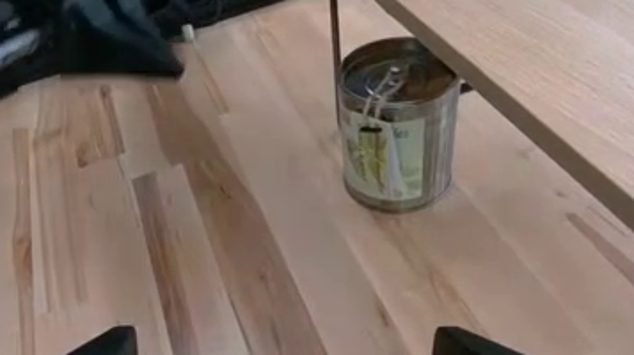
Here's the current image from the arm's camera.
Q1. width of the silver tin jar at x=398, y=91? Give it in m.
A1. I'd say 0.071 m.

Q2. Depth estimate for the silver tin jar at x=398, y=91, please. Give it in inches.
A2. That's 13.8 in.

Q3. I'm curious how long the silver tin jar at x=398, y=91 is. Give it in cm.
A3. 11.5 cm or so.

